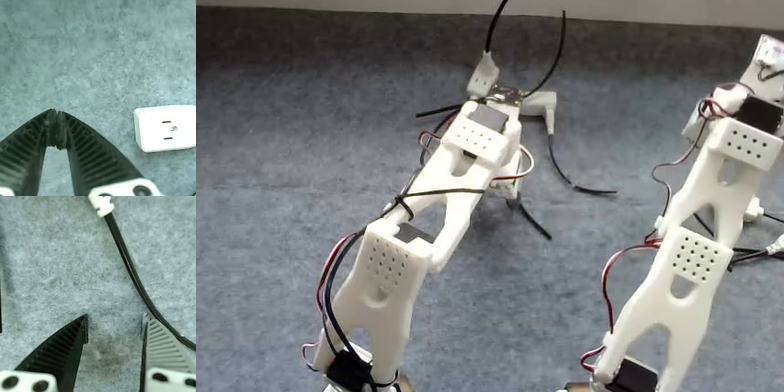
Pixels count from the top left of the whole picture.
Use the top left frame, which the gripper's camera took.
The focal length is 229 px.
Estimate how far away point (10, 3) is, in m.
0.191
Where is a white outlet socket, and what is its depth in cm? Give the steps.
Pixel: (170, 127)
Endpoints: (173, 105), (177, 149)
Size in the image = √((177 − 173)² + (149 − 105)²) = 44 px
True size ≈ 3.2 cm
Depth = focal length × true size / size in the image = 229 × 3.2 / 44 = 16.7 cm
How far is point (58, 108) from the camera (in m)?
0.191
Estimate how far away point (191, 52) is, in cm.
18.6
